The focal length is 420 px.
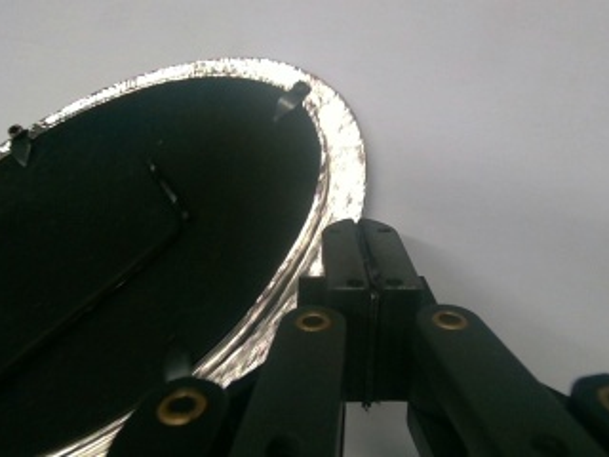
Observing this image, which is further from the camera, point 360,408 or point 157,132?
point 157,132

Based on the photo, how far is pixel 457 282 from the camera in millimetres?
110

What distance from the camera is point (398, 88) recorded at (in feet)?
0.470

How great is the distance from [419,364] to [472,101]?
0.101 metres

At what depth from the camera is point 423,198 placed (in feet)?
0.401

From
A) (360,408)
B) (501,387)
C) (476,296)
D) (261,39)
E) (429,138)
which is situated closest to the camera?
(501,387)

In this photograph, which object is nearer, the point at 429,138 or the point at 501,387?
the point at 501,387

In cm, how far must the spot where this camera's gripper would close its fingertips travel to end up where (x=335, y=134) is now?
3.5

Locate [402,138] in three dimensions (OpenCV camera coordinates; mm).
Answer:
(32, -29, 134)

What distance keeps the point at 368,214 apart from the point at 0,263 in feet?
0.402

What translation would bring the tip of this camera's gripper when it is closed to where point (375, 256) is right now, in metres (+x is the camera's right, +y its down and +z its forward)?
(0.002, -0.001, -0.029)

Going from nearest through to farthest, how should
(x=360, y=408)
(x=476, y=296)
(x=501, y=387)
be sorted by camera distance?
(x=501, y=387), (x=360, y=408), (x=476, y=296)

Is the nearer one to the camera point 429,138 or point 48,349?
point 48,349

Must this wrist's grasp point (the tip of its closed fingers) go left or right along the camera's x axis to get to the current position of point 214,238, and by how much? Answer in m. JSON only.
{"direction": "left", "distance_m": 0.038}

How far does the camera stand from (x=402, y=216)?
12.1 centimetres

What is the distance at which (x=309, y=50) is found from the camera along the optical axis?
0.158 m

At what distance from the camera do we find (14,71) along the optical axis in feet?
0.596

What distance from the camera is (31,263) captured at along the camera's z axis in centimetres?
13.5

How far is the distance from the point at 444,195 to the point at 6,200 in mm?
155

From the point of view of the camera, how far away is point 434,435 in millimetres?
64

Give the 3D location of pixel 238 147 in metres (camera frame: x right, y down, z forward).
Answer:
(-0.021, -0.026, 0.132)

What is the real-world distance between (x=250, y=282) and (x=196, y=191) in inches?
1.70

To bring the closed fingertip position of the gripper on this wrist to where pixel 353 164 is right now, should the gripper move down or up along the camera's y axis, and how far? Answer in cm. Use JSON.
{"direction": "up", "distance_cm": 2.4}

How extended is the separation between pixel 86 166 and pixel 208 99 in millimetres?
51

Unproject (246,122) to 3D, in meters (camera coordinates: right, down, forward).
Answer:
(-0.019, -0.035, 0.137)

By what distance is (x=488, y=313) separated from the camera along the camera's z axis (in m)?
0.105

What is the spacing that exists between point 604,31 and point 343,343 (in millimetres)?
154
